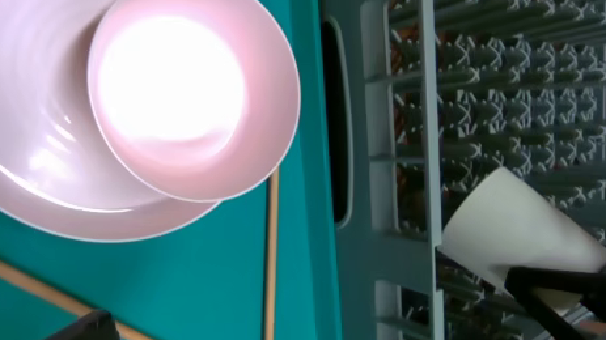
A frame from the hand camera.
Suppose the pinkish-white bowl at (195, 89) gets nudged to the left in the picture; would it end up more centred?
no
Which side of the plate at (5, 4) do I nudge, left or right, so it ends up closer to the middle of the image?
left
